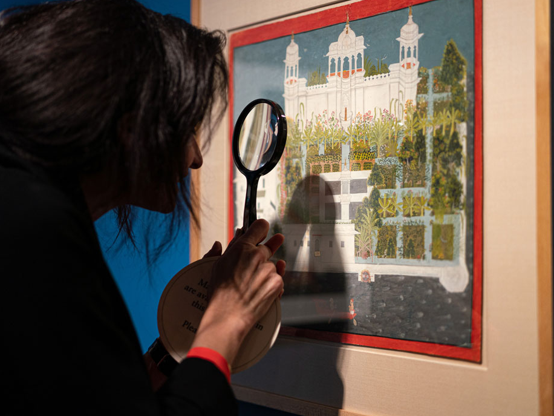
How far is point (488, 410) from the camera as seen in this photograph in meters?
0.75

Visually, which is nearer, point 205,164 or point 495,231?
point 495,231

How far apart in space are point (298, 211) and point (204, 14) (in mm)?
463

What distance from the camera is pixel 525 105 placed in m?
0.72

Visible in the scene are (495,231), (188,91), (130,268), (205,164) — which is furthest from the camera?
(130,268)

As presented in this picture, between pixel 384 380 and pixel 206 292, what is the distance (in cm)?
30

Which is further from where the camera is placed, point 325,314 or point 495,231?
point 325,314

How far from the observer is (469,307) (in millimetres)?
760

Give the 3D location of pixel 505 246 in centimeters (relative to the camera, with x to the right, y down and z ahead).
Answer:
(31, 5, 73)

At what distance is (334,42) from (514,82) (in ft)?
0.97

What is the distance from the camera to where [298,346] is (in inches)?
36.1

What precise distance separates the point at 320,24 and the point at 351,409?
2.08ft

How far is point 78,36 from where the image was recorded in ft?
1.86

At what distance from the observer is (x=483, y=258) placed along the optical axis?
2.45ft

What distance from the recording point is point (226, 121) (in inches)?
40.8

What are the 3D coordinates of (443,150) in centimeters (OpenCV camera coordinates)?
(24, -8, 78)

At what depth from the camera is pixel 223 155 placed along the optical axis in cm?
103

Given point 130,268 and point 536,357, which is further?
point 130,268

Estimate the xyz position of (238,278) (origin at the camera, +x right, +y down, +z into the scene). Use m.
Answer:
(-0.05, 0.09, 0.70)

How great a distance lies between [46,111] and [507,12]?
23.9 inches

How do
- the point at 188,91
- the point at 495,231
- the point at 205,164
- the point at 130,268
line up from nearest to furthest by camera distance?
the point at 188,91 < the point at 495,231 < the point at 205,164 < the point at 130,268

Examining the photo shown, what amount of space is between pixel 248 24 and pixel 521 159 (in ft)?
1.80

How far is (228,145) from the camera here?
1.03 metres
